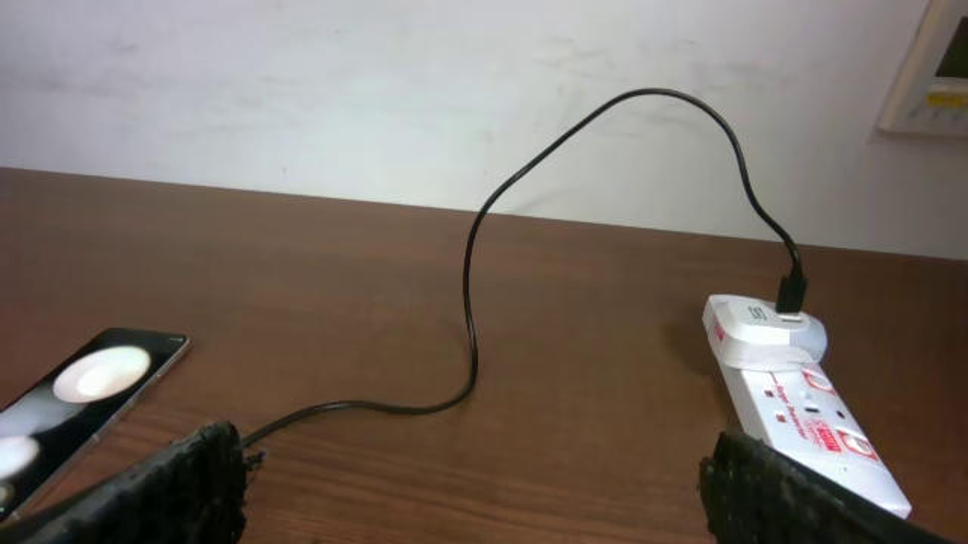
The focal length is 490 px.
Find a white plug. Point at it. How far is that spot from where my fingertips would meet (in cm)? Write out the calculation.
Where the fingertips would meet: at (478, 450), depth ~ 9.5 cm
White plug: at (764, 340), depth ~ 33.0 cm
Ahead = object depth - fingertip depth = 33.0 - 9.5 = 23.5 cm
Right of the fingertips ~ 19.3 cm
Down from the fingertips ~ 1.3 cm
Distance = sqrt(ahead**2 + right**2 + down**2) = sqrt(23.5**2 + 19.3**2 + 1.3**2) = 30.4 cm
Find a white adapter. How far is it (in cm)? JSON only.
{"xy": [791, 408], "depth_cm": 30.9}
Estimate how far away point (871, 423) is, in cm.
33.7
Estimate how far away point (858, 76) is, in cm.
49.8
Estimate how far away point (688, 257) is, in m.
0.546
